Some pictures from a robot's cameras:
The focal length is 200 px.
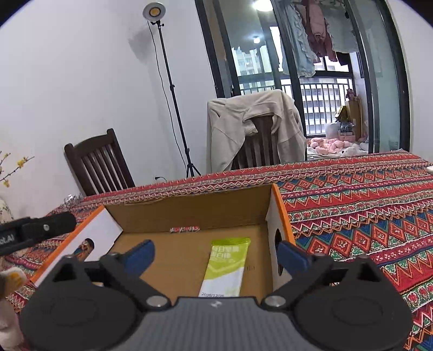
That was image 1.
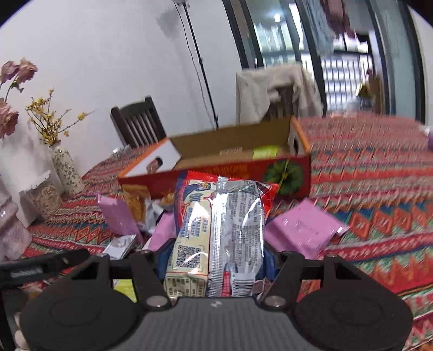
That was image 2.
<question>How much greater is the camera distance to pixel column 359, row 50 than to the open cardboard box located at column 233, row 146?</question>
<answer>By about 173.8 cm.</answer>
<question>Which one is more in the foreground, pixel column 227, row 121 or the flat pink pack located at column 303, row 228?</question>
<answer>I'd say the flat pink pack located at column 303, row 228.</answer>
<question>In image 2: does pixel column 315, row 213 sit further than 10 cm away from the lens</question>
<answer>yes</answer>
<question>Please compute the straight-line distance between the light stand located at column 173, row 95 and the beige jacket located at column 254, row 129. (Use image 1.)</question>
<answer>Just about 83.9 cm.</answer>
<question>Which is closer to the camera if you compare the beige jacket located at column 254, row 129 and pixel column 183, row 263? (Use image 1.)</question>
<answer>It's pixel column 183, row 263.</answer>
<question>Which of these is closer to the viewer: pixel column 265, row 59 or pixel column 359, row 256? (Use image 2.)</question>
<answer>Pixel column 359, row 256 is in front.</answer>
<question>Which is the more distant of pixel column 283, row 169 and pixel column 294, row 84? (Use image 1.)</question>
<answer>I'd go with pixel column 294, row 84.</answer>
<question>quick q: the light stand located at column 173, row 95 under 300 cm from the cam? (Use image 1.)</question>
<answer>yes</answer>
